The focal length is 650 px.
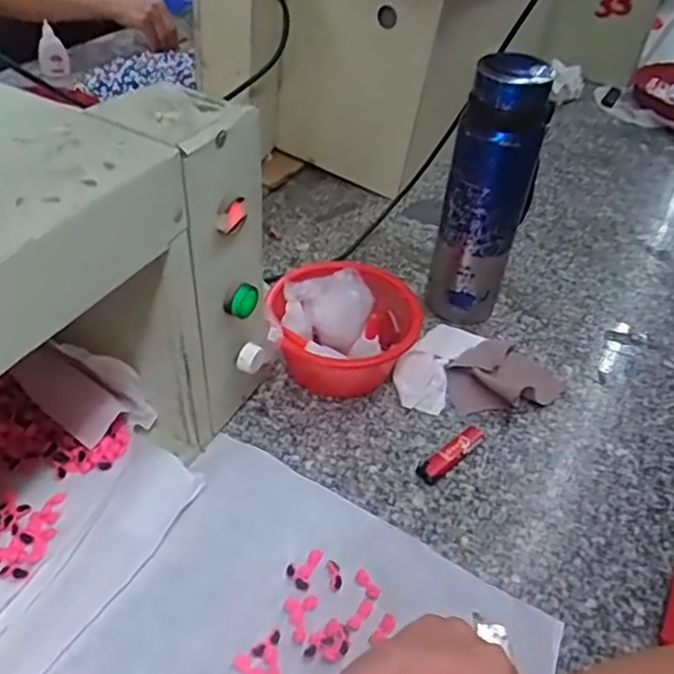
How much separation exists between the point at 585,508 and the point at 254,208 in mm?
379

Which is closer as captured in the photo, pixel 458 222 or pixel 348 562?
pixel 348 562

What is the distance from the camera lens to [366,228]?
0.87 metres

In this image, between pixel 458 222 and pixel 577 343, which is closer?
pixel 458 222

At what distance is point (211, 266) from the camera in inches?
18.93

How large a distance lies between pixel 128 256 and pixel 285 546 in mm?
269

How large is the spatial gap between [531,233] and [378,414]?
389 millimetres

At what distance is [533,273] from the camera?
81.1cm

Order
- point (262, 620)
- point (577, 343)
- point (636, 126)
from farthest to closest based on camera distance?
point (636, 126) > point (577, 343) > point (262, 620)

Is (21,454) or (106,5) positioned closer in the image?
(21,454)

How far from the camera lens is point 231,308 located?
519 millimetres

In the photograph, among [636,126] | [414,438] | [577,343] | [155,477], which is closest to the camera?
[155,477]

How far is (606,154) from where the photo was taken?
3.435ft

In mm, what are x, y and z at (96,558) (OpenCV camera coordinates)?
(-180, 166, 491)

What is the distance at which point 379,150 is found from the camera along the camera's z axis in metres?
1.04

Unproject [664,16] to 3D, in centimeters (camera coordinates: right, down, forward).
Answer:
(72.8, -71.4, 145.6)

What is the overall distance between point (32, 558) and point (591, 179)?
2.901ft

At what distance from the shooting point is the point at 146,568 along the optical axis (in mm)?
499

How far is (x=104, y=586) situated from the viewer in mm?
483

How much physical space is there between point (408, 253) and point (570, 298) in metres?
0.20

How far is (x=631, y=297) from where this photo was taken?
0.79 meters

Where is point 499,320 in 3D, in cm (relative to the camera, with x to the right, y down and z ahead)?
(18.5, -1.8, 74.2)

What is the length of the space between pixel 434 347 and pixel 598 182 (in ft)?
1.57
